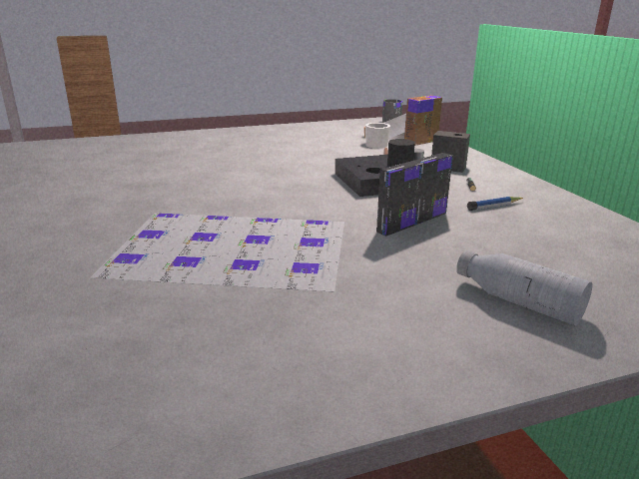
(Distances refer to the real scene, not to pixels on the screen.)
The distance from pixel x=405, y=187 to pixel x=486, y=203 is 18 centimeters.
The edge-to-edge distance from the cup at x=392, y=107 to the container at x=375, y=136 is 17 centimeters.
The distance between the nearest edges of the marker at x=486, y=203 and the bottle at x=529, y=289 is 22 centimeters.
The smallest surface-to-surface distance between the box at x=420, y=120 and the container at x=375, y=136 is 4 centimeters.
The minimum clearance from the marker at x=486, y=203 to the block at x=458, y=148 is 17 centimeters.
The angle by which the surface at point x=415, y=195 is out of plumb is 0°.
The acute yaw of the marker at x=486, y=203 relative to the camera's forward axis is 68°.
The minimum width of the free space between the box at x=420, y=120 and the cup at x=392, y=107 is 13 centimeters.
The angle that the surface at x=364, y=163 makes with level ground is 1°.
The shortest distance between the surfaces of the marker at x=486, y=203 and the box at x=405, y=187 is 4 centimeters.
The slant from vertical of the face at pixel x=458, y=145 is 0°.
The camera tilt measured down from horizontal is 25°.
